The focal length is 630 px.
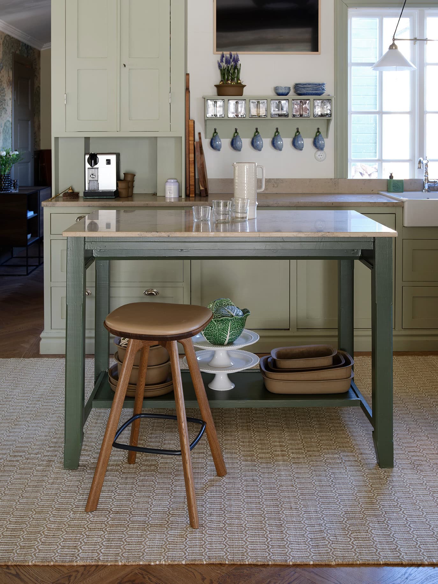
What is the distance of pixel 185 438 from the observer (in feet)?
7.05

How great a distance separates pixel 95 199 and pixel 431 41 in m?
2.79

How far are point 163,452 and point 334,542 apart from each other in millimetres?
637

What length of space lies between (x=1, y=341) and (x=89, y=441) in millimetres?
1904

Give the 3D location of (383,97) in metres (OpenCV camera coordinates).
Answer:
(1.25, -1.48, 4.76)

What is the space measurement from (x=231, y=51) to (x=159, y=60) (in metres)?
0.69

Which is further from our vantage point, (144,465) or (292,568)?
(144,465)

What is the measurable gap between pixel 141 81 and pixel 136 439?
8.33 feet

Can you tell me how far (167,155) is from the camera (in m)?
4.44

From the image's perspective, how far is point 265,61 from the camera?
460 cm

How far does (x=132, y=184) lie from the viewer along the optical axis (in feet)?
14.8

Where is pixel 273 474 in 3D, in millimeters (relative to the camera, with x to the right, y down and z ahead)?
(215, 722, 2486)

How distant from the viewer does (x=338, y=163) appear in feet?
15.4

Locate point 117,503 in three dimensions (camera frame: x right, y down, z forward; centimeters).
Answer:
(-36, 76, 226)

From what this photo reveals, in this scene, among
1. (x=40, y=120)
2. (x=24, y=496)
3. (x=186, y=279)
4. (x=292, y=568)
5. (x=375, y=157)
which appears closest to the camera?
(x=292, y=568)

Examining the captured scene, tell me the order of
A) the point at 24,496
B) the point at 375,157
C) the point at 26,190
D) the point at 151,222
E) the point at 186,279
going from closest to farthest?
the point at 24,496, the point at 151,222, the point at 186,279, the point at 375,157, the point at 26,190

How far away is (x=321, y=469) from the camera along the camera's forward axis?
8.29 feet

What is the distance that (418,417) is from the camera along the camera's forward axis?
306 cm

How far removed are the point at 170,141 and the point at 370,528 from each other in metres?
3.10

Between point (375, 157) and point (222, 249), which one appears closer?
point (222, 249)

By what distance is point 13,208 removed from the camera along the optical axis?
257 inches

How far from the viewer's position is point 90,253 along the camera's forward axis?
99.2 inches
